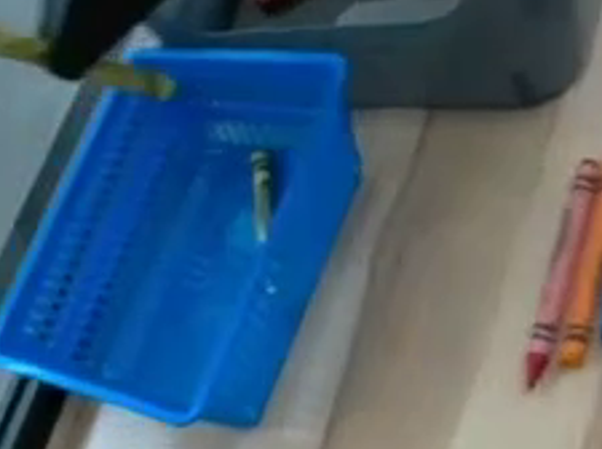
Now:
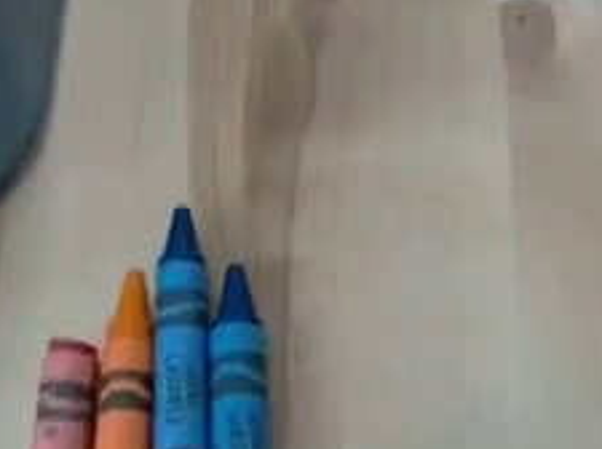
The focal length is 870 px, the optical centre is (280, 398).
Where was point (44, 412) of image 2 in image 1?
[577, 187]
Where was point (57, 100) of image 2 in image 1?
[593, 52]
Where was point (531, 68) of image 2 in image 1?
out of view
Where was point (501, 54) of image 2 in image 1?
out of view
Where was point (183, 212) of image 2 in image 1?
out of view
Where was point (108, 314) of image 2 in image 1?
out of view
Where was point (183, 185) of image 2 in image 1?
out of view
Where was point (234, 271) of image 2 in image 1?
out of view
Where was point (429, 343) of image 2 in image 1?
out of view
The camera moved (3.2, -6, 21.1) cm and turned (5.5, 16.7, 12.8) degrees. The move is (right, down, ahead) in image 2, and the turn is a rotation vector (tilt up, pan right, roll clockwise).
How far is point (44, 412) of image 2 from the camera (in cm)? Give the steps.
Match in image 1: (577, 187)
Lens distortion: small
Without the rotation = (577, 187) rotated by (-5.5, -16.7, -12.8) degrees = (271, 252)
Shift in x = 271 − 44 = 227 px
Pixels from centre = 271 − 280 = -9 px
Depth = (focal length × move right − pixels from centre × move ahead) ÷ shift = (870 × 3.2 − (-9) × 21.1) ÷ 227 = (2784 − (-189.9)) ÷ 227 = 2973.9 ÷ 227 = 13.1 cm
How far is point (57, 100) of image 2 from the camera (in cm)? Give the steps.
Match in image 1: (593, 52)
Lens distortion: small
Without the rotation = (593, 52) rotated by (-5.5, -16.7, -12.8) degrees = (256, 130)
Shift in x = 256 − 57 = 199 px
Pixels from centre = 256 − 280 = -24 px
Depth = (focal length × move right − pixels from centre × move ahead) ÷ shift = (870 × 3.2 − (-24) × 21.1) ÷ 199 = (2784 − (-506.4)) ÷ 199 = 3290.4 ÷ 199 = 16.5 cm
